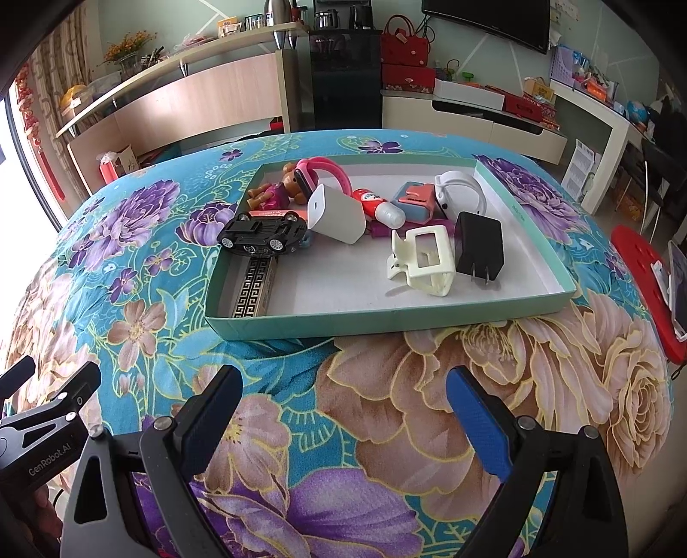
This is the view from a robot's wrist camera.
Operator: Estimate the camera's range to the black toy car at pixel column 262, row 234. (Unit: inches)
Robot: about 7.4 in
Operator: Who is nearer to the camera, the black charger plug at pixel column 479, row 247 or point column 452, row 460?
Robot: point column 452, row 460
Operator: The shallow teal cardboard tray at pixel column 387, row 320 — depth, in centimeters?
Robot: about 16.4 cm
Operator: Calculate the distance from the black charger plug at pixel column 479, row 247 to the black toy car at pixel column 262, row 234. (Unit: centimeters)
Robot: about 17.0 cm
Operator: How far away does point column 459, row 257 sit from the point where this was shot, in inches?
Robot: about 7.8 in
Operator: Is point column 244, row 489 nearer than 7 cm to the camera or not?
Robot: no
